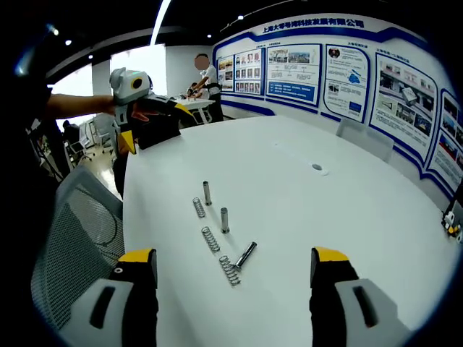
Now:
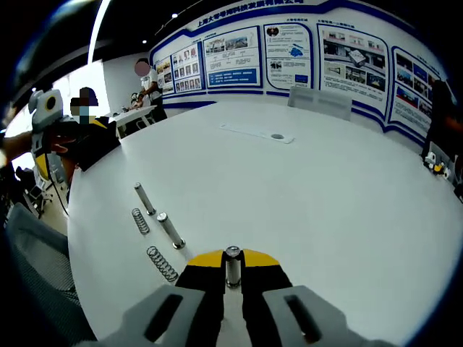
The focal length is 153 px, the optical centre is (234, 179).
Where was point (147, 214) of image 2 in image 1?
[204, 203]
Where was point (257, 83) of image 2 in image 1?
[314, 102]
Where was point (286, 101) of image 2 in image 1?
[335, 128]
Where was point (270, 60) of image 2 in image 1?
[329, 82]
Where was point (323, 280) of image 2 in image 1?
[309, 281]
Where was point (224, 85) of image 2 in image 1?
[282, 96]
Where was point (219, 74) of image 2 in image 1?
[279, 84]
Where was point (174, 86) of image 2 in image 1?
[234, 85]
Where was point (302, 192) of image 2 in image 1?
[319, 219]
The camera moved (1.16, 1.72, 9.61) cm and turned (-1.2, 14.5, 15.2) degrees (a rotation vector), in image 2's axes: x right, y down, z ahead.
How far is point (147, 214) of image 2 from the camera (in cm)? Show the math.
Match in image 1: (204, 203)
Lens distortion: too large to triangulate
Depth by eye ≈ 22.0 cm
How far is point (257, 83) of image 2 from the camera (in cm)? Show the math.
Match in image 1: (314, 102)
Lens distortion: too large to triangulate
Depth by eye ≈ 199.2 cm
